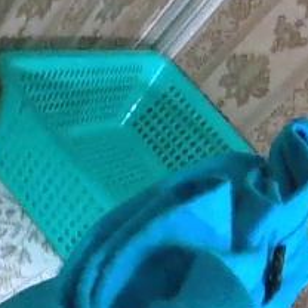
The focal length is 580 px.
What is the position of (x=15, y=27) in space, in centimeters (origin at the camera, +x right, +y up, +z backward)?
(-13.1, 11.9, -54.8)

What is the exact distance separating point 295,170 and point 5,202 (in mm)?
363

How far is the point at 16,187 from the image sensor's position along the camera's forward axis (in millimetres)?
546

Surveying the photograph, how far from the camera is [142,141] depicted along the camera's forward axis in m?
0.810

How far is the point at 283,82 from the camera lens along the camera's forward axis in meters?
0.770

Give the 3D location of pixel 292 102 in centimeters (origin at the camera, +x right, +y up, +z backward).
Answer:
(16.9, 6.1, -77.0)

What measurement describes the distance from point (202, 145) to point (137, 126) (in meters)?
0.095

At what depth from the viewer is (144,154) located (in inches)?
31.36

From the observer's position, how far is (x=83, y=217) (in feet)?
1.642

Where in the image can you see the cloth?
(177, 306)

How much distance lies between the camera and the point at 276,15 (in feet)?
2.499

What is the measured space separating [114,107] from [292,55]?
226mm

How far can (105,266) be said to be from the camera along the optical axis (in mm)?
100

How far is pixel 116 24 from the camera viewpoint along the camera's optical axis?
711mm

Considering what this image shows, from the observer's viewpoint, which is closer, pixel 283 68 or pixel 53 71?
pixel 53 71
